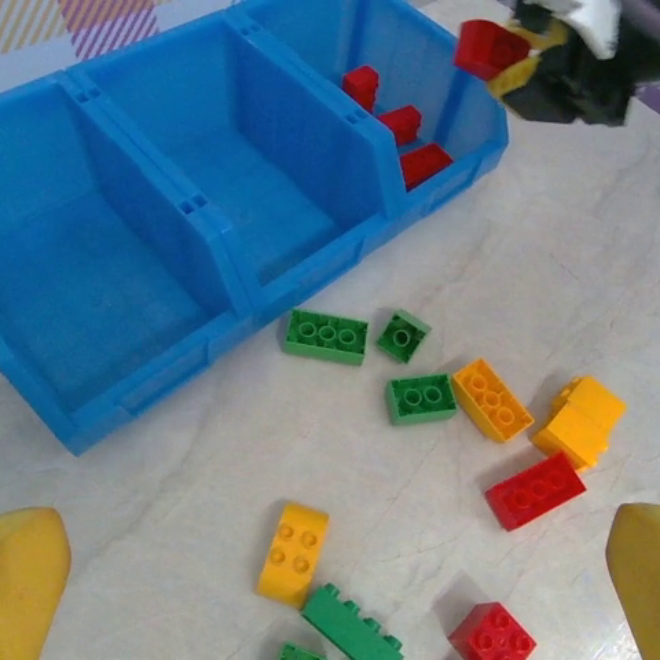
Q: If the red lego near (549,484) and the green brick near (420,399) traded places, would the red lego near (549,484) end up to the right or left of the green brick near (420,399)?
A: Left
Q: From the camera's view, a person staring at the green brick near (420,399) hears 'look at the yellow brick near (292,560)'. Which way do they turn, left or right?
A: Left
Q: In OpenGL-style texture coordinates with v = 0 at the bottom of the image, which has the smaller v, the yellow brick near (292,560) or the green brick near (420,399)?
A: The yellow brick
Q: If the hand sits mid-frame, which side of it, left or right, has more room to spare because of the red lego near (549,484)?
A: Left
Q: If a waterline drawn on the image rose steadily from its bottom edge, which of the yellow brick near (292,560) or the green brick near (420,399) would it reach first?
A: The yellow brick
